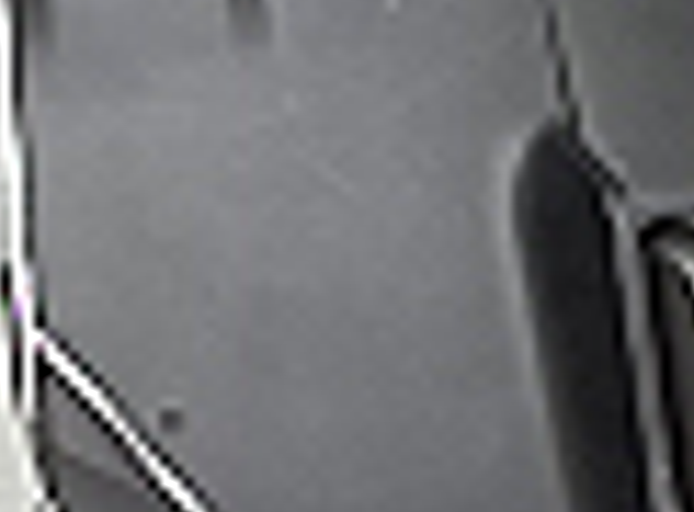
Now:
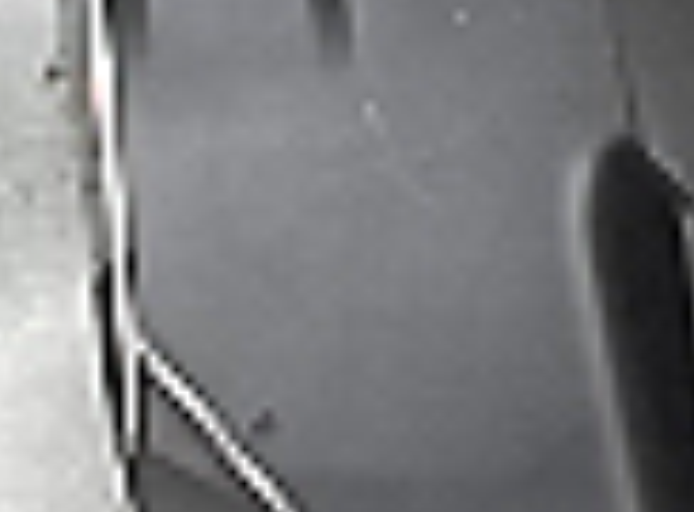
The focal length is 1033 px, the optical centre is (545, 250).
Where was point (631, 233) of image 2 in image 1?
[560, 222]
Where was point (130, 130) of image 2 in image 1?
[28, 114]
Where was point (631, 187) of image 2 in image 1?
[562, 176]
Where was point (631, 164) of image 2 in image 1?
[562, 152]
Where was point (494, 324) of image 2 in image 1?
[417, 316]
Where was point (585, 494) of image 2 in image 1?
[511, 493]
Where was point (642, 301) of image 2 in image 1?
[571, 291]
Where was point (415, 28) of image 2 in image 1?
[336, 9]
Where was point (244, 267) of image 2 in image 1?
[152, 258]
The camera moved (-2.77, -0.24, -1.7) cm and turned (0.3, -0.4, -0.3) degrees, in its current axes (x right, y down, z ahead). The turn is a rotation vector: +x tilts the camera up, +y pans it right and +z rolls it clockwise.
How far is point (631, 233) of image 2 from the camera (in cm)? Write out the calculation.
In image 1: (560, 222)
Lens distortion: small
Corrected for the turn = (560, 222) rotated by (-0.3, 0.4, 0.3) degrees = (567, 228)
Parallax in x = 567 − 631 = -64 px
Pixels from centre = 567 − 545 = 22 px
Depth = (focal length × move right − pixels from centre × move ahead) ÷ parallax = (1033 × (-2.77) − 22 × (-1.7)) ÷ (-64) = (-2861.41 − (-37.4)) ÷ (-64) = -2824.01 ÷ (-64) = 44.1 cm
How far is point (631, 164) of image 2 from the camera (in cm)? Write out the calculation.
In image 1: (562, 152)
Lens distortion: small
Corrected for the turn = (562, 152) rotated by (-0.3, 0.4, 0.3) degrees = (570, 158)
Parallax in x = 570 − 631 = -61 px
Pixels from centre = 570 − 545 = 25 px
Depth = (focal length × move right − pixels from centre × move ahead) ÷ parallax = (1033 × (-2.77) − 25 × (-1.7)) ÷ (-61) = (-2861.41 − (-42.5)) ÷ (-61) = -2818.91 ÷ (-61) = 46.2 cm
